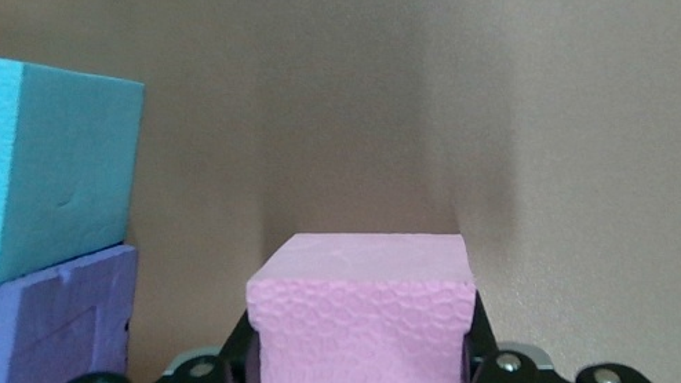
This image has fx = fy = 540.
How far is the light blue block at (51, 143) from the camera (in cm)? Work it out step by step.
Physical size ≈ 5.8 cm
Edges: (51, 68), (51, 265)
Apparent size = 265 - 68 = 197 px
Distance from the camera = focal length · physical size / apparent size = 540 · 5.8 / 197 = 15.9 cm
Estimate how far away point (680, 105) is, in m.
0.193
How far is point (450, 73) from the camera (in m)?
0.196
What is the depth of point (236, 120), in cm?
19.8
